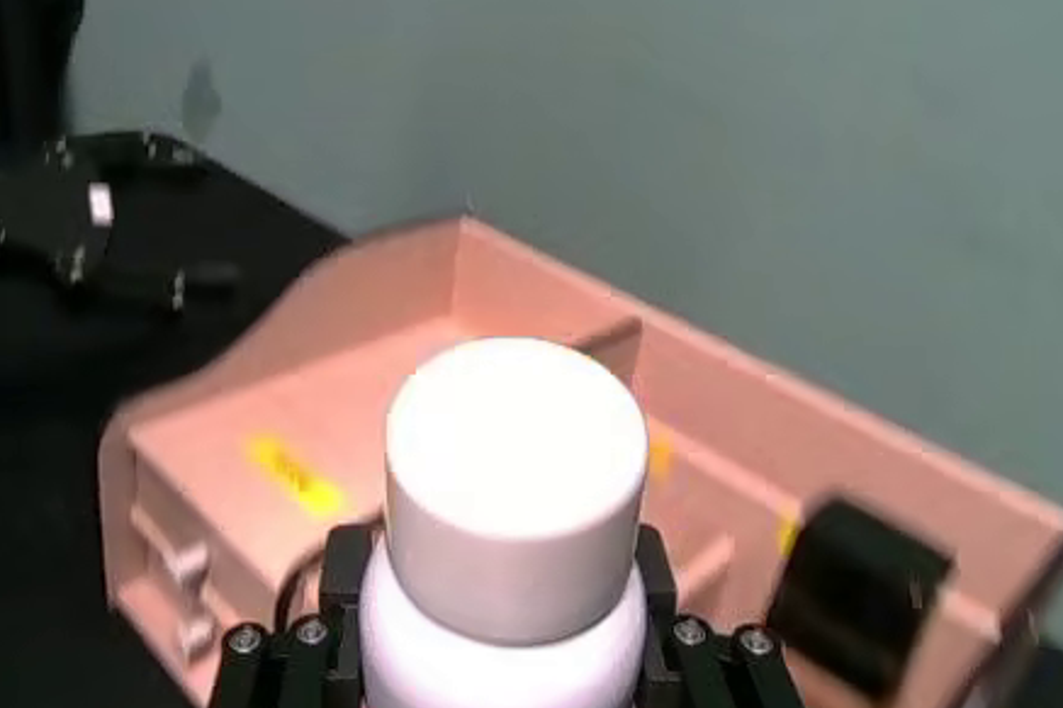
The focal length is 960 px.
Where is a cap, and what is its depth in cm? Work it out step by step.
Location: (516, 441)
Opposite edges: (511, 643), (519, 339)
Apparent size = sqrt((519 - 511)**2 + (643 - 339)**2) = 304 px
Actual size ~ 4.0 cm
Distance = focal length * actual size / apparent size = 960 * 4.0 / 304 = 12.6 cm
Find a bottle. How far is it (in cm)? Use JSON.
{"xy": [499, 616], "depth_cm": 11.8}
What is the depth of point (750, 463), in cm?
36.7
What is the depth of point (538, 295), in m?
0.428
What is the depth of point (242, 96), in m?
0.831
